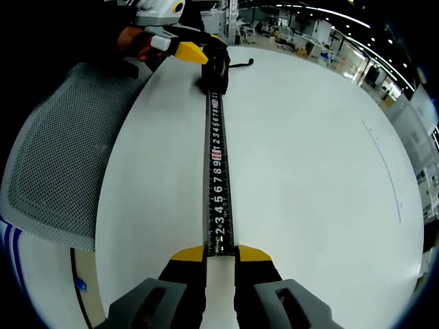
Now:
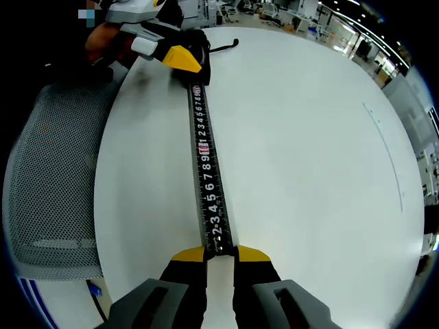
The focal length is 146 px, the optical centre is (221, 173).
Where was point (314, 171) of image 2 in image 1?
[314, 178]
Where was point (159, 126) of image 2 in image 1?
[177, 124]
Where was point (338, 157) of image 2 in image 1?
[337, 169]
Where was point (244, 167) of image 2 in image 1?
[251, 167]
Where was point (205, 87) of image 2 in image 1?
[222, 96]
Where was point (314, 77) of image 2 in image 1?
[320, 98]
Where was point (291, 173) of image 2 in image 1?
[293, 176]
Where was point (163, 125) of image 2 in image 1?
[181, 124]
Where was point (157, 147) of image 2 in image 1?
[173, 141]
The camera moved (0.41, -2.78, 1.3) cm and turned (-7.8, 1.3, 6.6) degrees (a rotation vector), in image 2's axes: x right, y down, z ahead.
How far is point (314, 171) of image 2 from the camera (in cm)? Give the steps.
Match in image 1: (314, 178)
Lens distortion: too large to triangulate
Depth by eye ≈ 15.2 cm
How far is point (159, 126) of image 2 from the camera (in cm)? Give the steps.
Match in image 1: (177, 124)
Lens distortion: too large to triangulate
Depth by eye ≈ 17.4 cm
